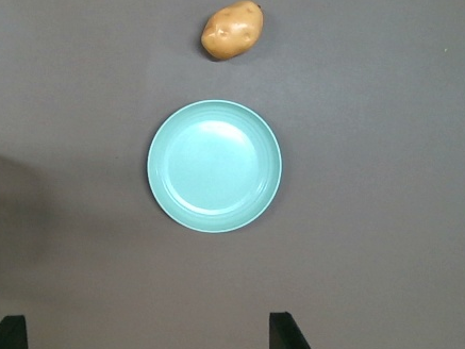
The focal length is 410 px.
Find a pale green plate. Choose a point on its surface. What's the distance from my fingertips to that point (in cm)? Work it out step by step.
Where the fingertips would meet: at (152, 310), depth ≈ 15.5 cm
Pale green plate: at (215, 165), depth ≈ 62.5 cm
Ahead = object depth - fingertip depth = 62.5 - 15.5 = 47.0 cm
Right of the fingertips ≈ 6.7 cm
Down from the fingertips ≈ -5.9 cm
Total distance = √(ahead² + right² + down²) = √(47.0² + 6.7² + (-5.9)²) = 47.8 cm
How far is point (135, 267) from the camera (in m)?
0.654
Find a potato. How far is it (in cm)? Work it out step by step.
Position in the image: (233, 29)
Edge pixels: (201, 43), (263, 18)
Size in the image = √((263 - 201)² + (43 - 18)²) = 67 px
Real size ≈ 9.2 cm
Distance = focal length × real size / size in the image = 410 × 9.2 / 67 = 56.3 cm
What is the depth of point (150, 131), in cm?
62.8
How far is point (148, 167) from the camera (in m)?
0.609
